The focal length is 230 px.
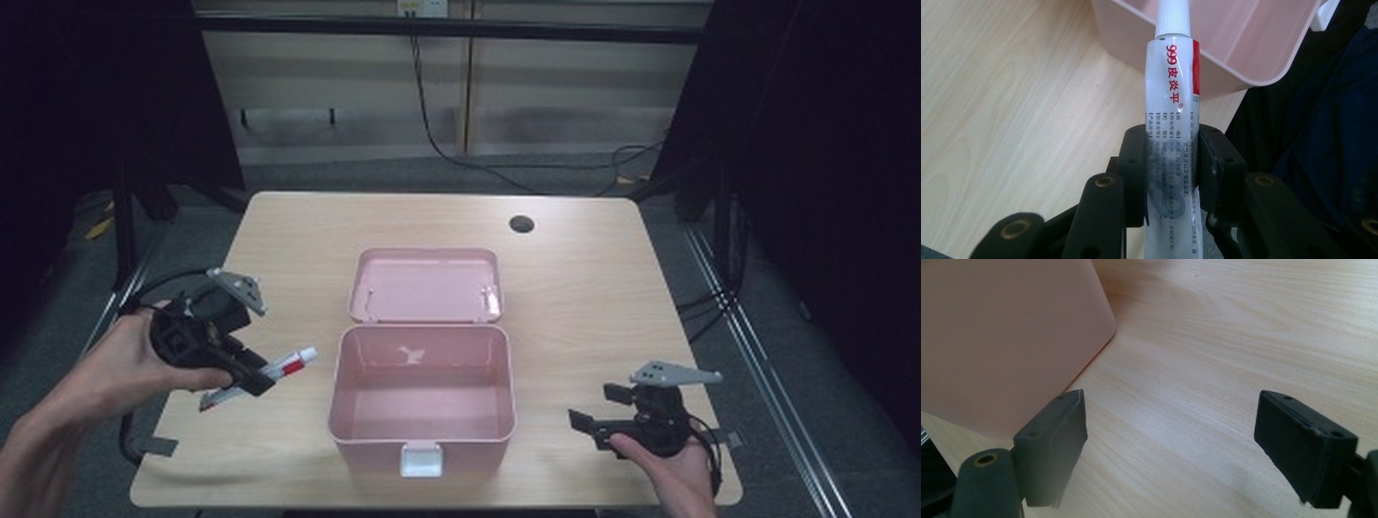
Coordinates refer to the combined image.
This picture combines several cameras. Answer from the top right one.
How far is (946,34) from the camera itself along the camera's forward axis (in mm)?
243

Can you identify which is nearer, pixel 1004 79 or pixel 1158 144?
pixel 1158 144

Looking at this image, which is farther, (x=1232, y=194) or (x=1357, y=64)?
(x=1357, y=64)

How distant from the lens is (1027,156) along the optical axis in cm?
25.6

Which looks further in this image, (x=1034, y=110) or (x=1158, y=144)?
(x=1034, y=110)

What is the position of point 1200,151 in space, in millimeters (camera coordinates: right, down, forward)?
(21, 9, 96)

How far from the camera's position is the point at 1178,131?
0.095 m

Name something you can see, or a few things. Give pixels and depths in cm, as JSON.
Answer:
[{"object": "ribbed white cap", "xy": [1173, 17], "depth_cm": 9.6}]

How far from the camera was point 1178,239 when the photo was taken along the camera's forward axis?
0.312 feet

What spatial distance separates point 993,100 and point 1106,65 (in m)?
0.127

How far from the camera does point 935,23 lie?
241mm

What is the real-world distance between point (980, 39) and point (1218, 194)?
292 mm

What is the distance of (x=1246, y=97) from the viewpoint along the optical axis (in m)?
0.376

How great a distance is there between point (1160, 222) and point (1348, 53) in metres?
0.430

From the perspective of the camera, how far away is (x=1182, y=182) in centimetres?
9.5

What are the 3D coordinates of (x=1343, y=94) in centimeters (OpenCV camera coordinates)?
(27.7, -5.1, 33.3)

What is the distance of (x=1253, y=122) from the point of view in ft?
1.241

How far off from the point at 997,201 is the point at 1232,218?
26.4 cm
